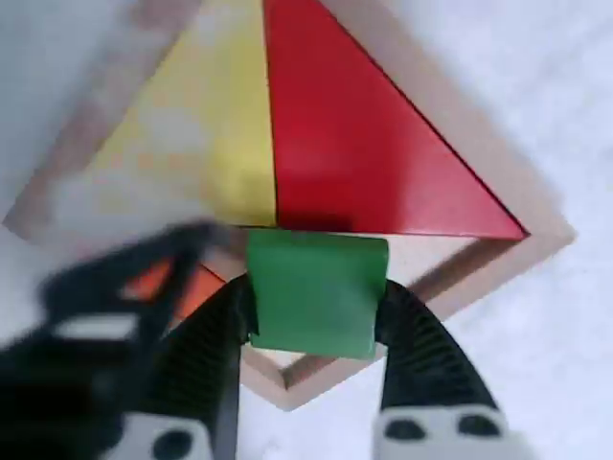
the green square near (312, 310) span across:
3.4 centimeters.
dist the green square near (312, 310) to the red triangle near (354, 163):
4.0 centimeters.
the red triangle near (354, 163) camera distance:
10.6 centimeters.
